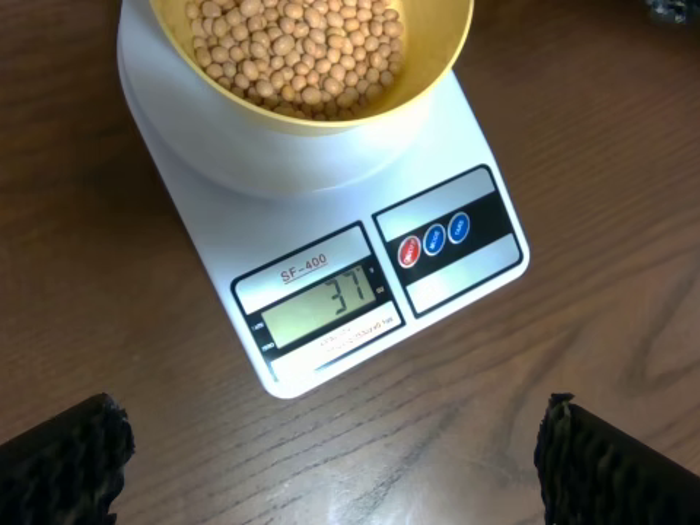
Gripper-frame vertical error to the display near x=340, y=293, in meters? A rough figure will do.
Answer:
Down by 0.04 m
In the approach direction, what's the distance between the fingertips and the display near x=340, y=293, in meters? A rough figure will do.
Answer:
~0.13 m
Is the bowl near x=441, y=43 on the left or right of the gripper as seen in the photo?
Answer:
Right
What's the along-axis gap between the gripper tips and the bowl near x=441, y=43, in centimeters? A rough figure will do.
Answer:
~14 cm
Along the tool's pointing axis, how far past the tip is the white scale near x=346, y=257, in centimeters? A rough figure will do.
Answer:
~13 cm
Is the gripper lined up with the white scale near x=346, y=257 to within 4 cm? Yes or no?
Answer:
Yes
